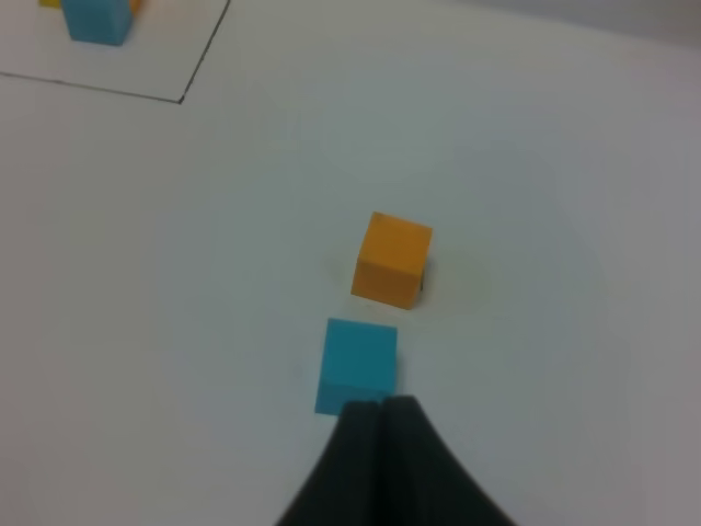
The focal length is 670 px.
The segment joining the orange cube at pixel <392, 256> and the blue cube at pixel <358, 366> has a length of 3 inches.
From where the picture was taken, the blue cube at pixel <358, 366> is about 14 inches away.
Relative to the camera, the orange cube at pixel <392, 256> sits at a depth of 16 inches.
